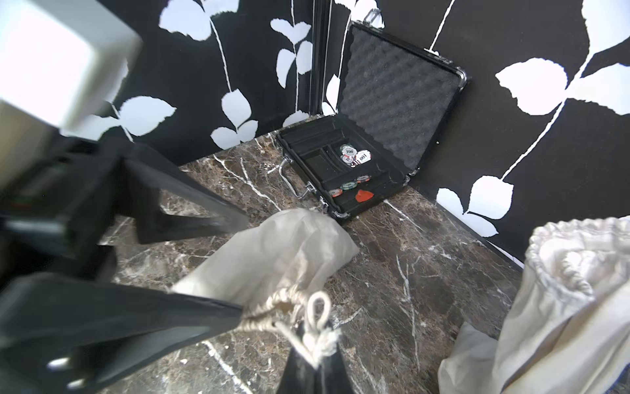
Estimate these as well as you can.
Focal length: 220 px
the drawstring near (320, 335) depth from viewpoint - 7.9 centimeters
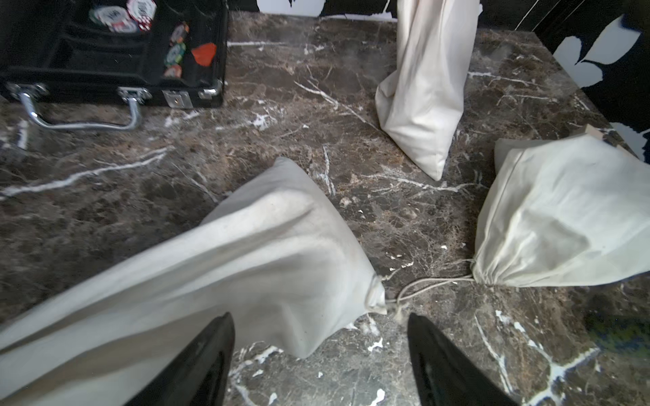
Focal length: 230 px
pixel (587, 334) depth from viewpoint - 27.7 centimeters
